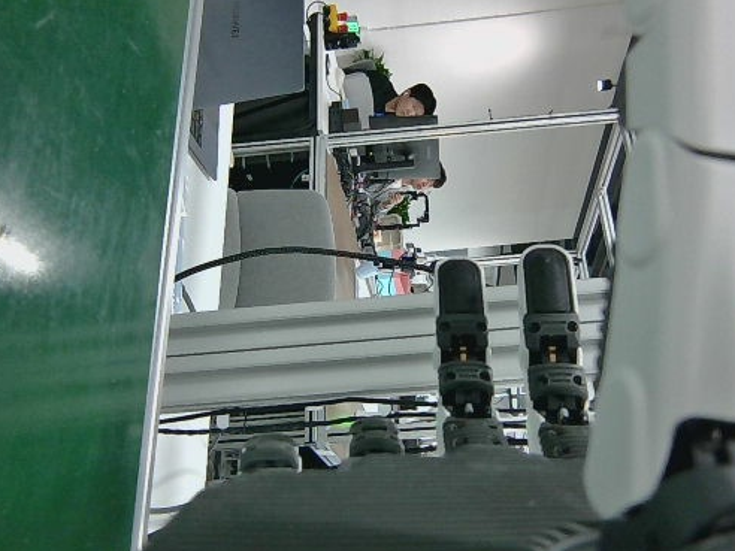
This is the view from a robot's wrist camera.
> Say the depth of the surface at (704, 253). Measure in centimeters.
7.4 cm
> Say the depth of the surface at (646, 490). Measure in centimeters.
7.6 cm
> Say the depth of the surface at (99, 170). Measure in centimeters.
26.4 cm
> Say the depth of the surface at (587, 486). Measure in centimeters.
8.5 cm
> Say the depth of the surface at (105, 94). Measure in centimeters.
27.3 cm
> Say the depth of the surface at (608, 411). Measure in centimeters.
8.2 cm
